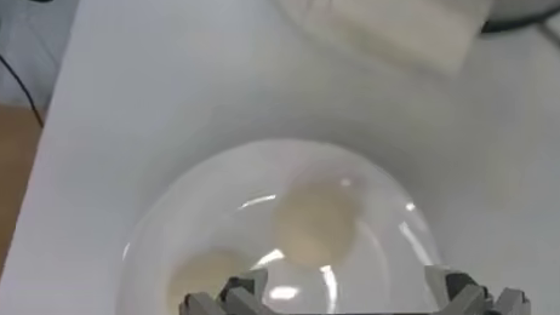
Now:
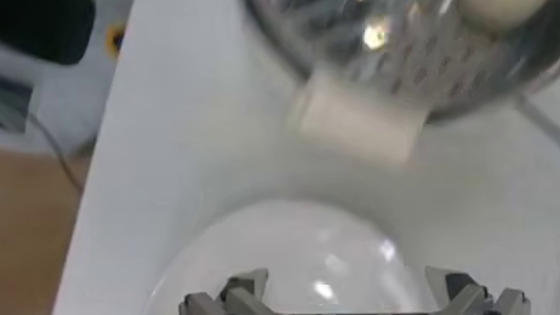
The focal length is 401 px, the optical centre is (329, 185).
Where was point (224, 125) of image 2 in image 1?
[222, 47]
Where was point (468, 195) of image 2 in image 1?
[495, 150]
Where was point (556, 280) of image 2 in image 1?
out of view
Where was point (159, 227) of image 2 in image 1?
[139, 163]
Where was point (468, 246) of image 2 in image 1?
[492, 207]
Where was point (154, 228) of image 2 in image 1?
[134, 164]
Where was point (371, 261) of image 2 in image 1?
[386, 216]
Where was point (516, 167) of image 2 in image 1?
[549, 122]
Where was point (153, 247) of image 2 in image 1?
[131, 187]
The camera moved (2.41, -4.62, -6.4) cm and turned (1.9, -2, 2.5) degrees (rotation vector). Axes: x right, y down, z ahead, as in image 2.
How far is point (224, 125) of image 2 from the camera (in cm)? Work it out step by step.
In image 1: (222, 47)
Lens distortion: small
Without the rotation = (222, 47) rotated by (-1.9, 2, -2.5) degrees = (232, 67)
Parallax in y = 67 - 125 = -58 px
Pixels from centre = 67 - 185 = -118 px
Depth = (focal length * move down - pixels from centre * move ahead) / parallax = (401 * (-4.62) - (-118) * (-6.4)) / (-58) = (-1852.62 - 755.2) / (-58) = -2607.82 / (-58) = 45.0 cm
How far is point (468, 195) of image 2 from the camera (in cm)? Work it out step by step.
In image 1: (495, 150)
Lens distortion: small
Without the rotation = (495, 150) rotated by (-1.9, 2, -2.5) degrees = (510, 155)
Parallax in x = 510 - 468 = 42 px
Pixels from centre = 510 - 329 = 181 px
Depth = (focal length * move right - pixels from centre * move ahead) / parallax = (401 * 2.41 - 181 * (-6.4)) / 42 = (966.41 - (-1158.4)) / 42 = 2124.81 / 42 = 50.6 cm
